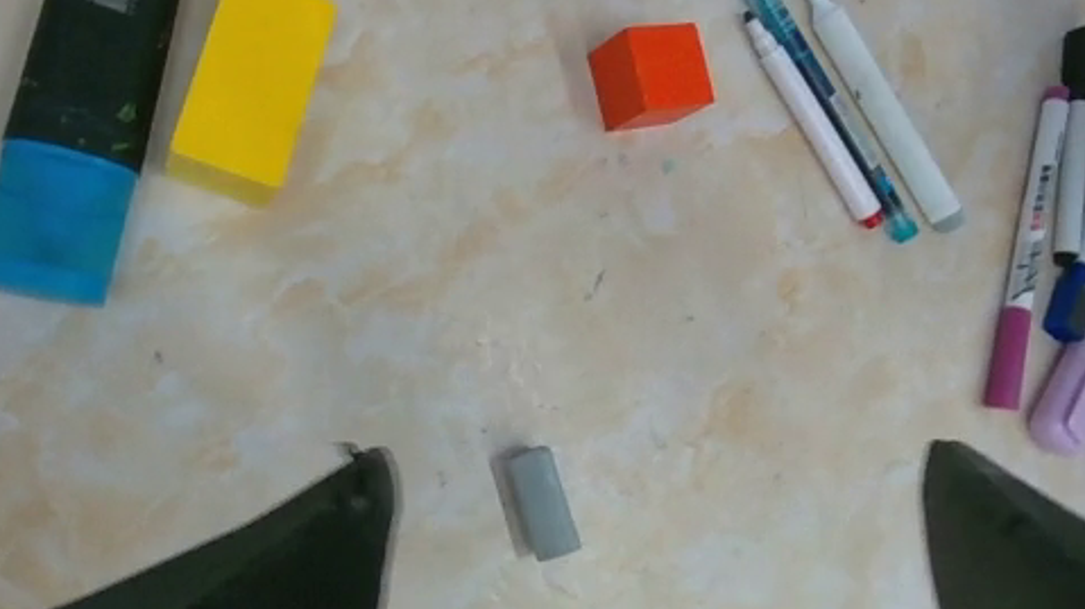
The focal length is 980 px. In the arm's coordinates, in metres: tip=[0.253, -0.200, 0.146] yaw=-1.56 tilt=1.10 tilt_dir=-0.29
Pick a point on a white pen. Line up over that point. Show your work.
White pen: at (859, 202)
Spot straight below the gripper: (415, 473)
Error right in the image ~ 0.150 m
Error up in the image ~ 0.094 m
Image right, in the arm's axes = (cos(yaw), sin(yaw)) = (cos(-1.56), sin(-1.56)) = (0.011, -1.000)
Image up, in the arm's axes = (-sin(yaw), cos(yaw)) = (1.000, 0.011)
Move = error right * image right + error up * image up = 0.150 * (0.011, -1.000) + 0.094 * (1.000, 0.011) = (0.096, -0.149) m
Goal = tip + move = (0.253, -0.200) + (0.096, -0.149) = (0.349, -0.349) m
Length of the move = sqrt(0.096**2 + (-0.149)**2) = 0.177 m
Lined up before moving (within 0.02 m)? 0.177 >= 0.02, so no
